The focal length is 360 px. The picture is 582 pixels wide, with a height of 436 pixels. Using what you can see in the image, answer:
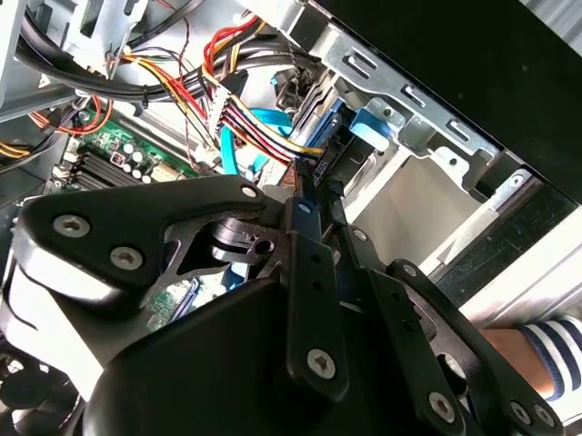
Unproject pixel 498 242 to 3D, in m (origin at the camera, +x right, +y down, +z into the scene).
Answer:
(0.088, 0.011, 0.151)

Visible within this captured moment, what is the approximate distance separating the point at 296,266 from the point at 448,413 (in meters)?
0.04

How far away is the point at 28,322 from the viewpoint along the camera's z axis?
2.82 inches

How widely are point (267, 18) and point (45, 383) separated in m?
0.37

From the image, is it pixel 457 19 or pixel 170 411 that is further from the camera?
pixel 457 19

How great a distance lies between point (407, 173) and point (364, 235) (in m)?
0.17

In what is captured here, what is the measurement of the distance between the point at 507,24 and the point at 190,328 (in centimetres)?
13.0

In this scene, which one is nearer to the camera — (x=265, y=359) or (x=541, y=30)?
(x=265, y=359)

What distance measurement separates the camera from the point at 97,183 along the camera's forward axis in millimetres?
317

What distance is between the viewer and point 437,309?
4.27 inches

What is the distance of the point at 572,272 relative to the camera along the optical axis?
14.33 inches

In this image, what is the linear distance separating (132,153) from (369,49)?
24.3 centimetres

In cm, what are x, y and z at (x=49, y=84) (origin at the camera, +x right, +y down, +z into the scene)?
(-16.4, -9.0, 24.3)

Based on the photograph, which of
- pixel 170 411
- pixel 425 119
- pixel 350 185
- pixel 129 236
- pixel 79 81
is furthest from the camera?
pixel 79 81

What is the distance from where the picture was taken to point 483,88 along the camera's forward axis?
0.12 meters

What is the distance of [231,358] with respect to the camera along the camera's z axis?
2.58 inches

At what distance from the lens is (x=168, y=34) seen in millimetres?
273

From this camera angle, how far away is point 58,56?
194 millimetres

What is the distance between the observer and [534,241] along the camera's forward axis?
149 millimetres

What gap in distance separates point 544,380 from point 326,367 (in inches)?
16.54

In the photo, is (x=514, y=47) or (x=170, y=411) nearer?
(x=170, y=411)

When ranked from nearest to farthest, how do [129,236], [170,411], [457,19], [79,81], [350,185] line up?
1. [170,411]
2. [129,236]
3. [457,19]
4. [350,185]
5. [79,81]

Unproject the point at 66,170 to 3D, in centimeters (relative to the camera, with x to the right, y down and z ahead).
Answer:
(-18.9, -3.9, 30.2)
